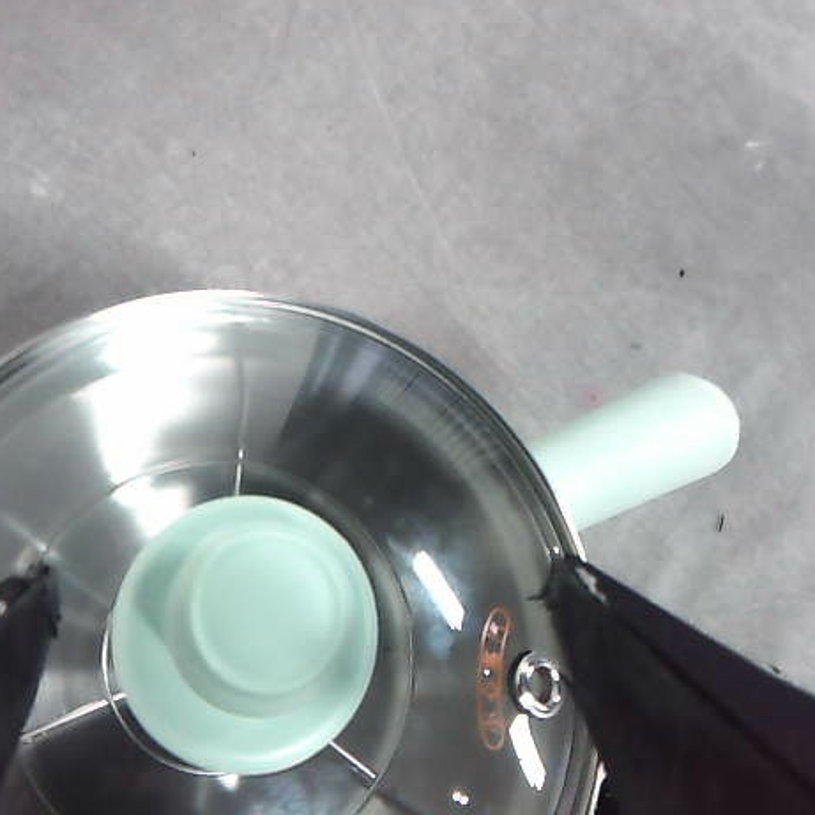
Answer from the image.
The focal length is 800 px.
camera to the knob distance pls
Tell me briefly.
Answer:
About 12.8 cm.
How wide is the knob, for grasping purposes? Answer in a sentence.
Answer:
I'd put it at 4.8 cm.
